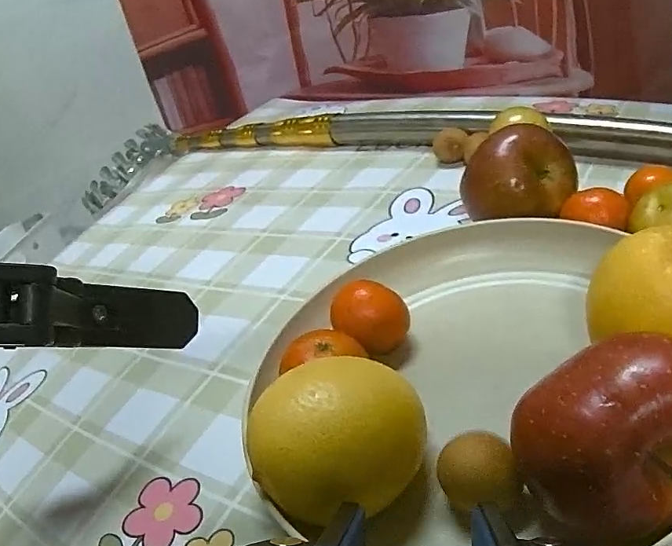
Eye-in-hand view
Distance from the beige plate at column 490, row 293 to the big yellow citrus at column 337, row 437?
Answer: 138 mm
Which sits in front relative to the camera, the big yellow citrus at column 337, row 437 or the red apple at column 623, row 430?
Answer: The red apple
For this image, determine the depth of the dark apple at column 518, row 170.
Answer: 296 mm
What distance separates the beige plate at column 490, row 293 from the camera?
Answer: 282 mm
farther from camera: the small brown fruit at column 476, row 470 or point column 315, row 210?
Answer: Point column 315, row 210
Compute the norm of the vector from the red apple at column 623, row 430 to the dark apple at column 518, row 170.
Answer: 187 mm
